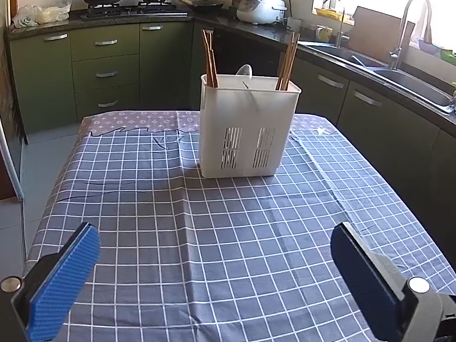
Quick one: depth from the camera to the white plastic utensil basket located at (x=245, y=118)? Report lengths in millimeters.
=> The camera is 404 mm from the white plastic utensil basket located at (x=245, y=118).
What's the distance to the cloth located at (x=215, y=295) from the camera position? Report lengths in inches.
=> 11 in, roughly.
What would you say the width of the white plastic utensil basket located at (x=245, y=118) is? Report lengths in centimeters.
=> 14 cm or so.
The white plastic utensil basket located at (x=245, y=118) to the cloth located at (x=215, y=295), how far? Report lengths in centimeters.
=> Straight line: 24 cm.
